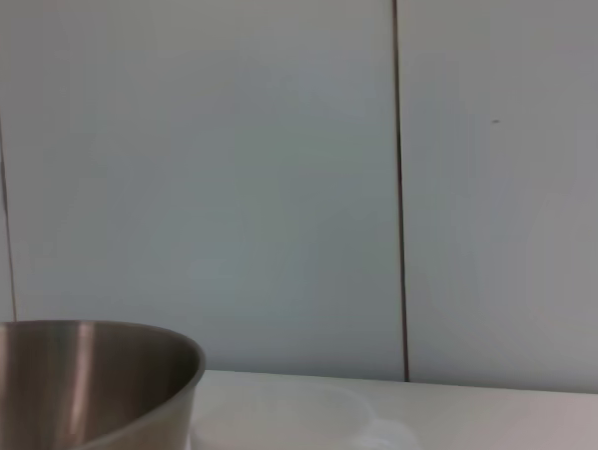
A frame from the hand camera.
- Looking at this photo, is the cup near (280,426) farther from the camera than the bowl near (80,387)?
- Yes.
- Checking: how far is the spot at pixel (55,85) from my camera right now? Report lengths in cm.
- About 57.7 centimetres.
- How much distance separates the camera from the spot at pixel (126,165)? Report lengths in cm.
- About 56.5 centimetres.
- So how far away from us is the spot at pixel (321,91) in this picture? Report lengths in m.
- About 0.504 metres.
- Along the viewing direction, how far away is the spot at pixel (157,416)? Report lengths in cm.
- About 20.5 centimetres.
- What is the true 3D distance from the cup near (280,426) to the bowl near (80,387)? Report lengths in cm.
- About 15.8 centimetres.
